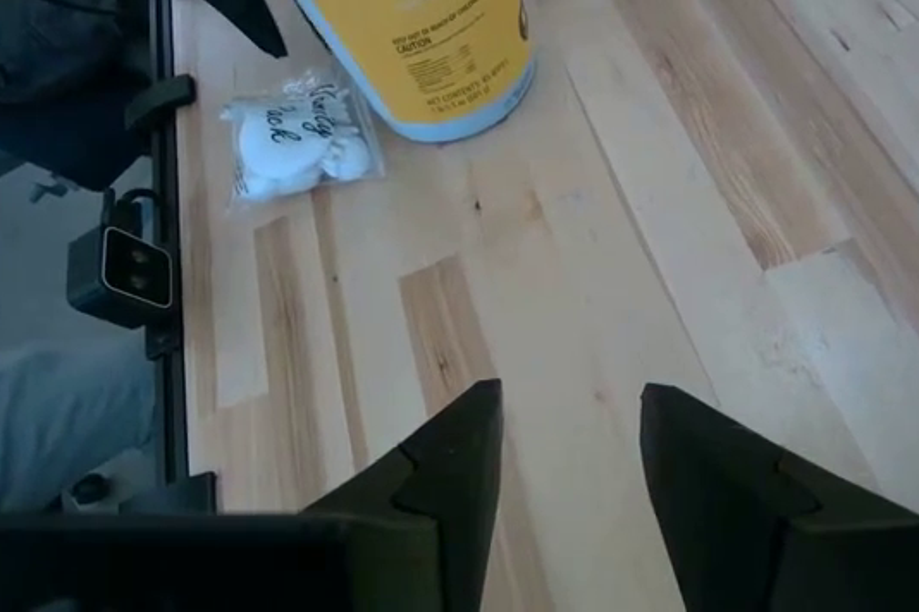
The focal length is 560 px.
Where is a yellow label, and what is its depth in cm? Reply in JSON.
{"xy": [436, 43], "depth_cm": 27.3}
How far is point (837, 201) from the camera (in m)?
0.267
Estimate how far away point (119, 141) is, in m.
1.006
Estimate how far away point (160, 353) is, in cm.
33.6
